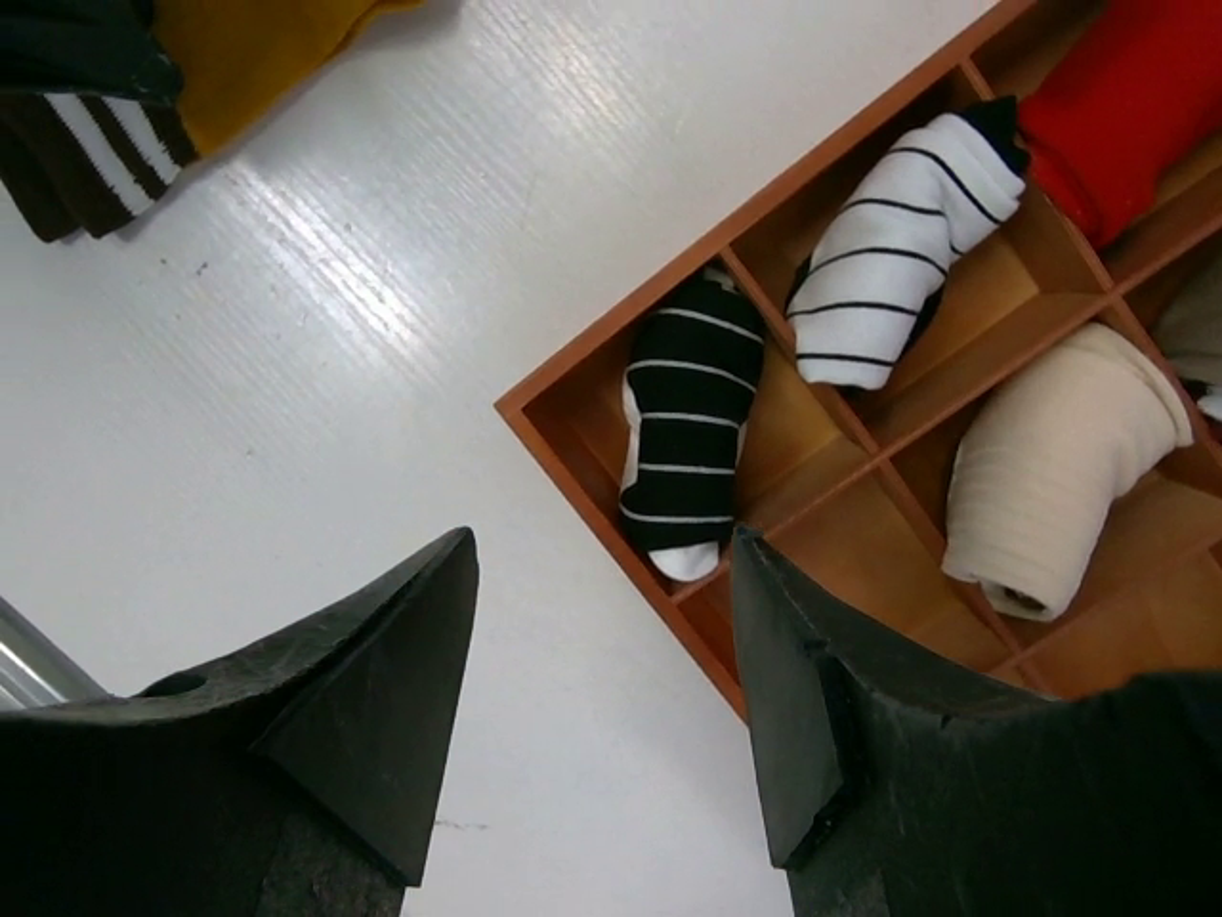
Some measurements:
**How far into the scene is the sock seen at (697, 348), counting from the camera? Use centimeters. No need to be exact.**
About 24 centimeters.

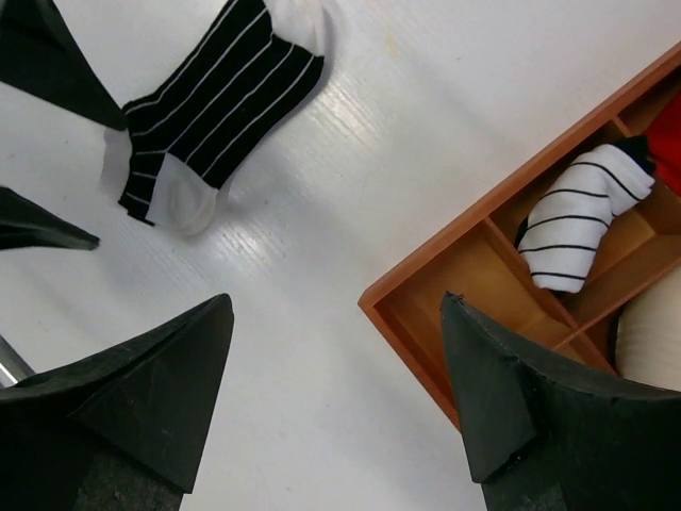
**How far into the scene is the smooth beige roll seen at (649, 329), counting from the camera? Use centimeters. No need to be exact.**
About 23 centimeters.

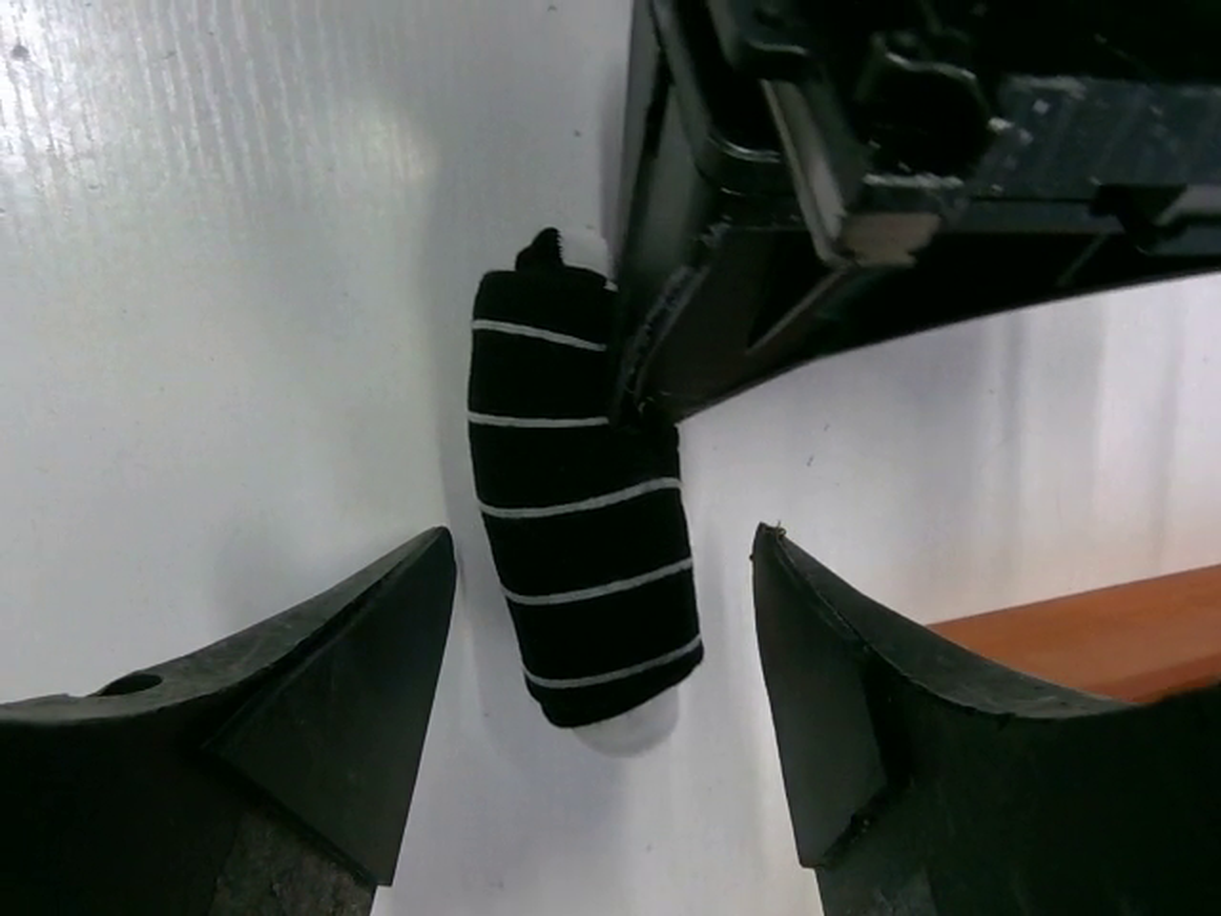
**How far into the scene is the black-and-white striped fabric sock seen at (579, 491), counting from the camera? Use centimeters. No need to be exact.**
About 14 centimeters.

